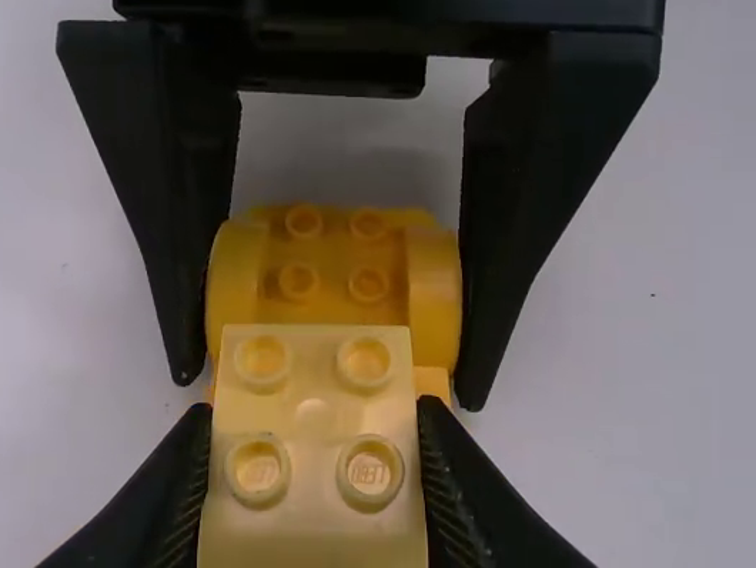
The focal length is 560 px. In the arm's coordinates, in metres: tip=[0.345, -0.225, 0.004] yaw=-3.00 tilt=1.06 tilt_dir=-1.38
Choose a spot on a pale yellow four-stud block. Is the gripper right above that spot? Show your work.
Pale yellow four-stud block: pixel (313, 447)
Spot straight below the gripper: (314, 432)
Offset right in the picture ≈ 0.000 m
Offset up in the picture ≈ -0.003 m
Picture right, in the arm's axes = (cos(yaw), sin(yaw)) = (cos(-3.00), sin(-3.00)) = (-0.990, -0.141)
Picture up, in the arm's axes = (-sin(yaw), cos(yaw)) = (0.141, -0.990)
Move = offset right · picture right + offset up · picture up = 0.000 · (-0.990, -0.141) + (-0.003) · (0.141, -0.990) = (0.000, 0.003) m
Target = tip + move = (0.345, -0.225) + (0.000, 0.003) = (0.345, -0.222) m
Length of the move = √(0.000² + 0.003²) = 0.003 m
Lined up (within 0.02 m)? 0.003 < 0.02, so yes
